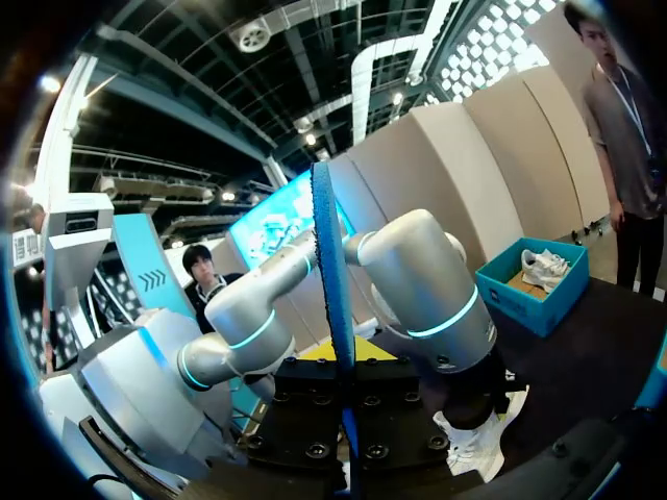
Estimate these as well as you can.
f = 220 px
As seen in the photo, which lies farther from the camera: the spot at pixel x=329, y=257 or the spot at pixel x=487, y=247?
A: the spot at pixel x=329, y=257
B: the spot at pixel x=487, y=247
-> B
More than 3 m between the camera and the spot at pixel x=511, y=123?
A: Yes
B: No
-> B
Which of the spot at pixel x=218, y=207 and the spot at pixel x=353, y=70 is at the greater distance from the camera?
A: the spot at pixel x=218, y=207
B: the spot at pixel x=353, y=70
-> A
Tell me how far into the scene the spot at pixel x=191, y=220 sits, measured from the camera.
A: 3.21 m
B: 4.90 m
-> B
What's the camera's distance to the spot at pixel x=456, y=118?
A: 0.98 m
B: 0.61 m
C: 2.54 m
D: 1.58 m
-> D
